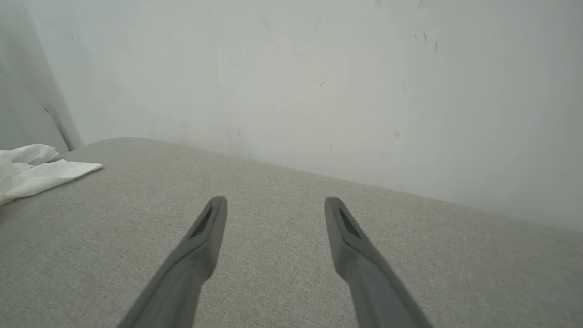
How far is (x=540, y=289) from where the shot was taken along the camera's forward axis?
0.780 feet

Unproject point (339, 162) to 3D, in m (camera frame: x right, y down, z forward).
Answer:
(0.105, -0.003, 0.564)

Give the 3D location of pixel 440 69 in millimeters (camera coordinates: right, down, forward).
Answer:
(234, -148, 412)

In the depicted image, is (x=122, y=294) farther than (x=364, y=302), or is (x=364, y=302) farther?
(x=122, y=294)

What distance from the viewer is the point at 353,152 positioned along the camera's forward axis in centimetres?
53.9

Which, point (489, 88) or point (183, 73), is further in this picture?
point (183, 73)

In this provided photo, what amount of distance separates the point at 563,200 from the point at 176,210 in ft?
2.011

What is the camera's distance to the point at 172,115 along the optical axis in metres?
0.700

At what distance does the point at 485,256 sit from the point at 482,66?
0.281 meters

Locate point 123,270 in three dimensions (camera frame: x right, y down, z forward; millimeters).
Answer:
(-161, 102, 232)

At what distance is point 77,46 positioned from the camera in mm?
710

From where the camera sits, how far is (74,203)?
324mm

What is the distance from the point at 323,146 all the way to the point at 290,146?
0.263 ft

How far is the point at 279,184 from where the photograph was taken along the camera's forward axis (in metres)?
0.388

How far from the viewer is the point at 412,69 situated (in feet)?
1.400

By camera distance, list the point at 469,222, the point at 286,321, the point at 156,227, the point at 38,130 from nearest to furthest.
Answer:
the point at 286,321 < the point at 156,227 < the point at 469,222 < the point at 38,130

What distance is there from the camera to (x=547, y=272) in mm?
258

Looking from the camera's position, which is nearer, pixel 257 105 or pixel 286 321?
pixel 286 321

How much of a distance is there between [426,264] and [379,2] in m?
0.378

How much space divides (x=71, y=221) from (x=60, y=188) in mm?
111

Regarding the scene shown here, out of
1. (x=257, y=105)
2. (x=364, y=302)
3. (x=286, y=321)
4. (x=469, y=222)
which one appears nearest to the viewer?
(x=364, y=302)

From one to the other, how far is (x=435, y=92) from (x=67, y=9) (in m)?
0.936

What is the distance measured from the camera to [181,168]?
42.1 centimetres
